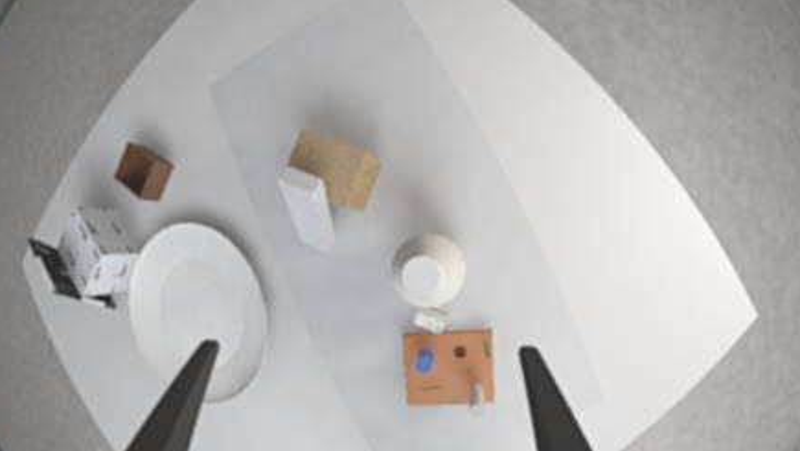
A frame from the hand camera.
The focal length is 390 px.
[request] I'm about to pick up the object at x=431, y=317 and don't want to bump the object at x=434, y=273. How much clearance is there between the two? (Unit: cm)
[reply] 1.1
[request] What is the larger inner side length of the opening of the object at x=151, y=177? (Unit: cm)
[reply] 7.9
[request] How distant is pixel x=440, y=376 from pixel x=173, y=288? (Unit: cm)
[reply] 42.0
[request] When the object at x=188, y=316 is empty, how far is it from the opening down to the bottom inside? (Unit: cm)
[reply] 2.3
